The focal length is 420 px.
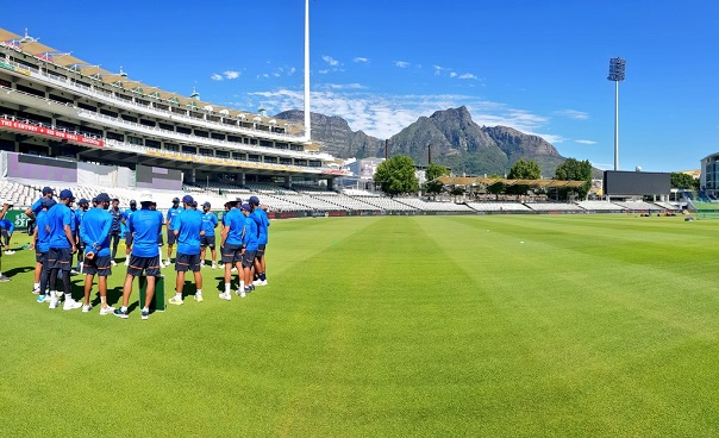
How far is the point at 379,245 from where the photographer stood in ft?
68.6

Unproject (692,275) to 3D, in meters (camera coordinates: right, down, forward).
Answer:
(9.40, 1.60, 11.93)

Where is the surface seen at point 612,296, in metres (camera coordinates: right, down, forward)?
(5.60, 1.73, 9.34)

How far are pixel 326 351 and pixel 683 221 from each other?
176ft

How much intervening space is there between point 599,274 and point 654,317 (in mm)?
4847

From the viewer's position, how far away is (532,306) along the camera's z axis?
28.1ft

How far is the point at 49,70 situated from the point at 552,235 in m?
59.2

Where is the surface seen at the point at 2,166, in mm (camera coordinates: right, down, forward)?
(-26462, -3932, 31328)

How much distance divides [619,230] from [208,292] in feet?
102

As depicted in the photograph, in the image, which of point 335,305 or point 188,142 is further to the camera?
point 188,142

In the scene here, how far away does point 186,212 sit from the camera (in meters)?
8.29

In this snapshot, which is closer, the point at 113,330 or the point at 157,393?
the point at 157,393

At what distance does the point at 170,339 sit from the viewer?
649 cm

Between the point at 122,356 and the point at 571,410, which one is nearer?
the point at 571,410

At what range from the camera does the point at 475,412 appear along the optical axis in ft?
14.1

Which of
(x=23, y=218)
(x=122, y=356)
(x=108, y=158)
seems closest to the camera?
(x=122, y=356)

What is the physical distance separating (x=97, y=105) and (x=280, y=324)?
60.2 m

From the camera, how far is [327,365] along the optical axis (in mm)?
5516

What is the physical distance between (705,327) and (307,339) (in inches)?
258

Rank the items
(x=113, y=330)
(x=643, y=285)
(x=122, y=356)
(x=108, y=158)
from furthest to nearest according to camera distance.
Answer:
1. (x=108, y=158)
2. (x=643, y=285)
3. (x=113, y=330)
4. (x=122, y=356)

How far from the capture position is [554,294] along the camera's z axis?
965 centimetres

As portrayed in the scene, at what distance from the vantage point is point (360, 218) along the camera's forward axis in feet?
195

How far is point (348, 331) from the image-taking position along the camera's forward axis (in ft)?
22.9
